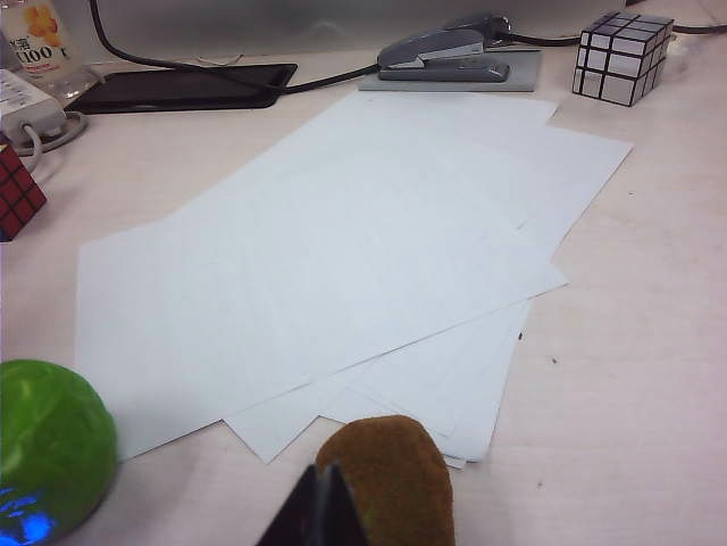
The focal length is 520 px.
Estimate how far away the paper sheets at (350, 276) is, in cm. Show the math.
Real size: about 34.5 cm
Edges: (77, 270), (566, 282)
Size in the image = sqrt((566 - 77)^2 + (282 - 270)^2) = 489 px
Depth = focal length * real size / size in the image = 520 * 34.5 / 489 = 36.7 cm
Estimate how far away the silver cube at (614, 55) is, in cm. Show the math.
Real size: about 7.9 cm
Edges: (578, 47), (663, 66)
Size in the image = sqrt((663 - 578)^2 + (66 - 47)^2) = 87 px
Depth = focal length * real size / size in the image = 520 * 7.9 / 87 = 47.2 cm
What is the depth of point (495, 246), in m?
0.35
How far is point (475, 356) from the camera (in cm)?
28.6
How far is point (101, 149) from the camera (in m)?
0.53
